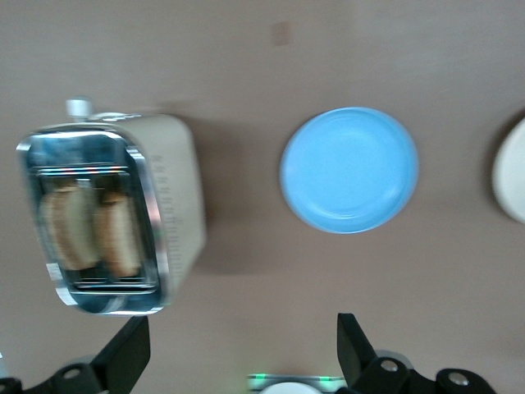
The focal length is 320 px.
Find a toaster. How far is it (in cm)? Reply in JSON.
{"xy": [113, 180], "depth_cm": 36.2}
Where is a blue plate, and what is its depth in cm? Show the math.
Position in the image: (349, 164)
Endpoints: (280, 170), (417, 170)
Size in the image = 417 − 280 = 137 px
True size ≈ 20.8 cm
Distance = focal length × true size / size in the image = 320 × 20.8 / 137 = 48.6 cm
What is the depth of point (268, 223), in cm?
55.2
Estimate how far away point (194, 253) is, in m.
0.506
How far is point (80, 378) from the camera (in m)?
0.100
